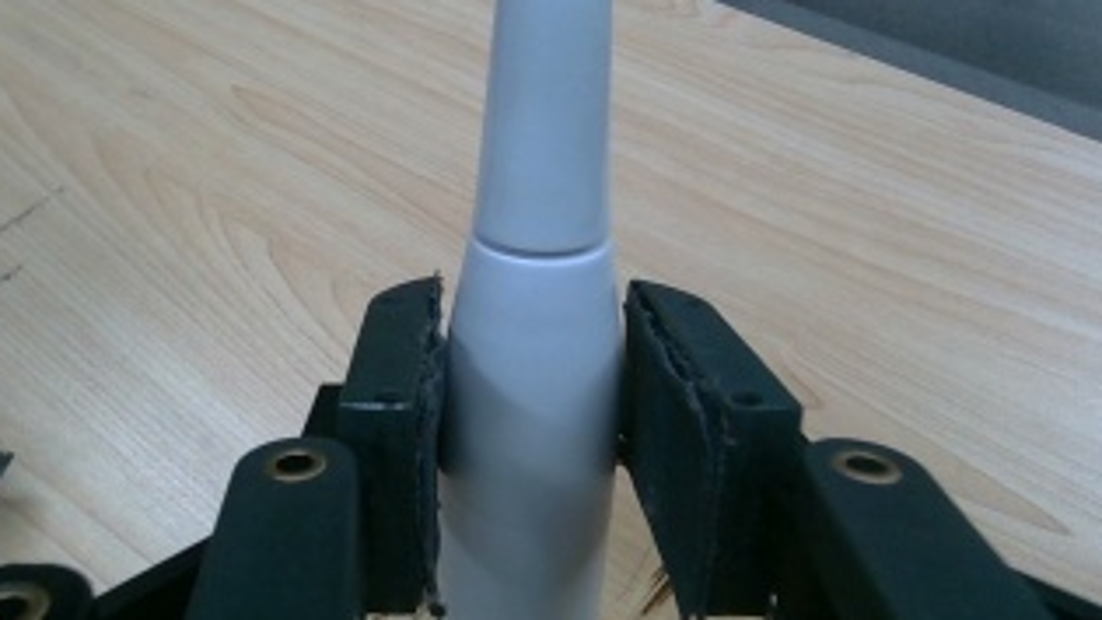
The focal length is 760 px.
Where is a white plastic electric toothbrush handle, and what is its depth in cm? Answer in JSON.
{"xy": [526, 366], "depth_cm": 8.7}
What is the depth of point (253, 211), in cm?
28.0
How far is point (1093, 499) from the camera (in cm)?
22.1
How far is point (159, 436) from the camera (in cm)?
22.9
